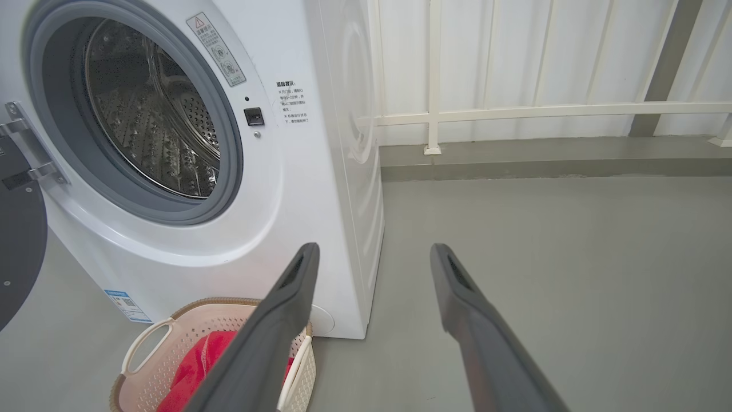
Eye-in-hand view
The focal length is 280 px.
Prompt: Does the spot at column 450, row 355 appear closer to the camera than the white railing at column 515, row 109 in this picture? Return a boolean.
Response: true

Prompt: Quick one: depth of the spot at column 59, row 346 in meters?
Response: 0.662 m

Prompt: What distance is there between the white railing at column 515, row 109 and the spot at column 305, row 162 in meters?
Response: 1.029 m

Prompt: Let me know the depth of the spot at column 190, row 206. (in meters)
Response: 0.488 m

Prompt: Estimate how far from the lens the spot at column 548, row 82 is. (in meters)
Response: 1.074 m

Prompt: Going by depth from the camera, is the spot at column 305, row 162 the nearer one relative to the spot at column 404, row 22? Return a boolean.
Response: true

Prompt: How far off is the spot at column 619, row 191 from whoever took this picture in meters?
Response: 0.935 m

